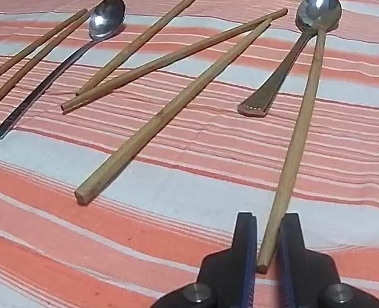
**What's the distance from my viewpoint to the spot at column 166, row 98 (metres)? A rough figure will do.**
The spot at column 166, row 98 appears at a camera distance of 0.21 metres.

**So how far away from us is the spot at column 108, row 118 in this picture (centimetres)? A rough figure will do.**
Relative to the camera, the spot at column 108, row 118 sits at a depth of 19 centimetres.

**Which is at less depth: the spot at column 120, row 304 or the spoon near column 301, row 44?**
Measured from the camera, the closer of the spot at column 120, row 304 and the spoon near column 301, row 44 is the spot at column 120, row 304.

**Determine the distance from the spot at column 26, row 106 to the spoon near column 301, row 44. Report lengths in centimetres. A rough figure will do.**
Measured point to point, the spot at column 26, row 106 and the spoon near column 301, row 44 are 20 centimetres apart.

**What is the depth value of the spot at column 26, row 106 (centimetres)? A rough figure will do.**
The distance from the camera to the spot at column 26, row 106 is 21 centimetres.

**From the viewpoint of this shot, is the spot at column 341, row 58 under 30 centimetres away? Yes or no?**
Yes.

